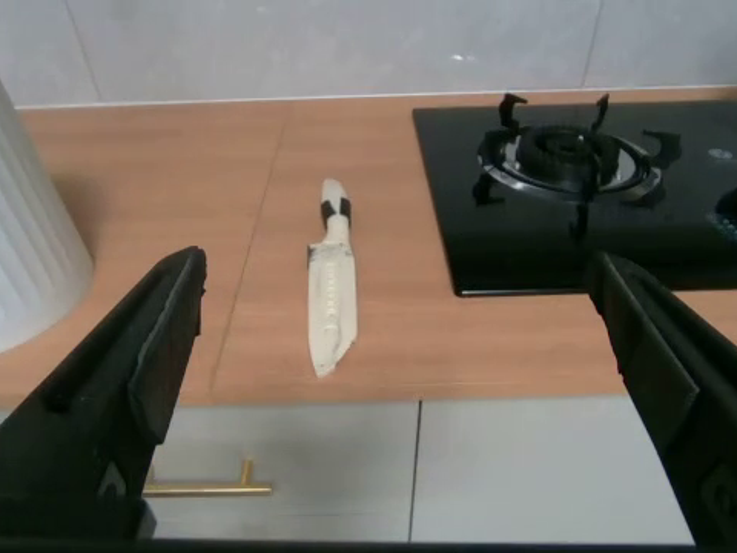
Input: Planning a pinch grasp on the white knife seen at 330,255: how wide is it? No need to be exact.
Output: Just about 0.04 m.
